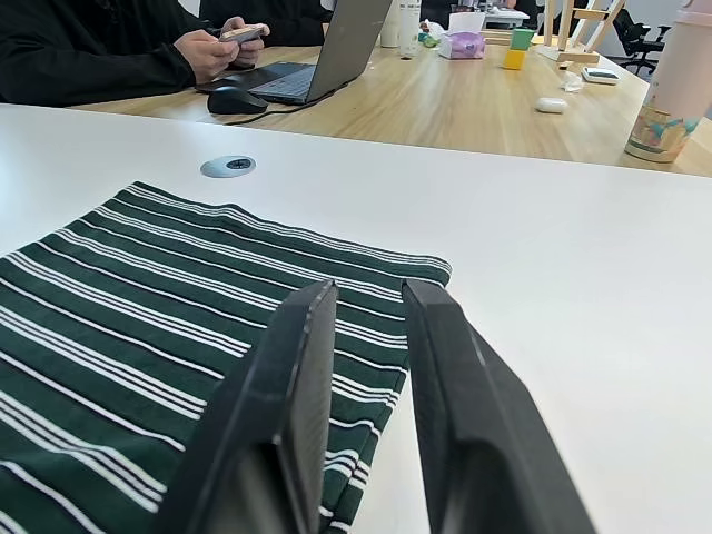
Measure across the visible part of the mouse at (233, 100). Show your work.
Real span ≈ 8.8 cm
Edges: (208, 100), (264, 100)
Apparent span = 264 − 208 = 56 px
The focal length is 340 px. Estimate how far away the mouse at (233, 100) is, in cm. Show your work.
Depth = focal length × real span / apparent span = 340 × 8.8 / 56 = 53.4 cm
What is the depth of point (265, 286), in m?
0.236
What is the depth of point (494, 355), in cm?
6.5
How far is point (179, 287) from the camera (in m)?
0.234
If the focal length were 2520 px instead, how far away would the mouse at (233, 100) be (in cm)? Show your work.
Depth = focal length × real span / apparent span = 2520 × 8.8 / 56 = 396.0 cm
